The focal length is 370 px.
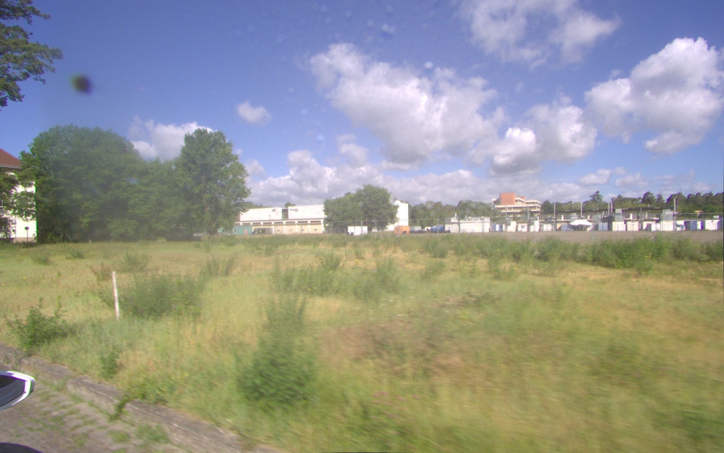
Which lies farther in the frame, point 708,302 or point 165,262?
point 165,262

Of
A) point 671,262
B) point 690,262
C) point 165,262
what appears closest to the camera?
point 690,262

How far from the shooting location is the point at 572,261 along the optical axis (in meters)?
12.6

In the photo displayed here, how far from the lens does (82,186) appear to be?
1722 inches

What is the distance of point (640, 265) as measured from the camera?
423 inches

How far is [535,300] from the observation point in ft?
20.8

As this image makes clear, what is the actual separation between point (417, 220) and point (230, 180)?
18.9m

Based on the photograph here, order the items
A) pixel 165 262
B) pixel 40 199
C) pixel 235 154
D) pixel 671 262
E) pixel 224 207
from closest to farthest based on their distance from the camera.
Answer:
pixel 671 262 → pixel 165 262 → pixel 224 207 → pixel 235 154 → pixel 40 199

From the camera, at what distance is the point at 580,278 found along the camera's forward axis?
9.86 meters

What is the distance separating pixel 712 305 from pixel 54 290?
1446 cm

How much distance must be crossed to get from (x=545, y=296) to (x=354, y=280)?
3.98 m

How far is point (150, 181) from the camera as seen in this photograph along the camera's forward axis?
43.2m

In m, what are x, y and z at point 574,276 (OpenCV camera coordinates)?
(5.97, 1.15, 10.41)

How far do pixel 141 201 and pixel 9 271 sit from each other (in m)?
35.2

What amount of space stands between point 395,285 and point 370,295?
4.51ft

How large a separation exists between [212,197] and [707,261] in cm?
4074

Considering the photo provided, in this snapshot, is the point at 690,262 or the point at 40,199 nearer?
the point at 690,262

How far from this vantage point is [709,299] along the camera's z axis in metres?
6.87

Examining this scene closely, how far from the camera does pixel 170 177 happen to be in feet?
130

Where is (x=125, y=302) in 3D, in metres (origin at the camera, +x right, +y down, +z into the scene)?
(-4.08, 1.14, 6.36)

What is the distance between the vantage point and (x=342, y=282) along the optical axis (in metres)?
8.42

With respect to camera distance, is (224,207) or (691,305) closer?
(691,305)

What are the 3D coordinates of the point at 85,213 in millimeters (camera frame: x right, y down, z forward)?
(-31687, -2232, 42316)
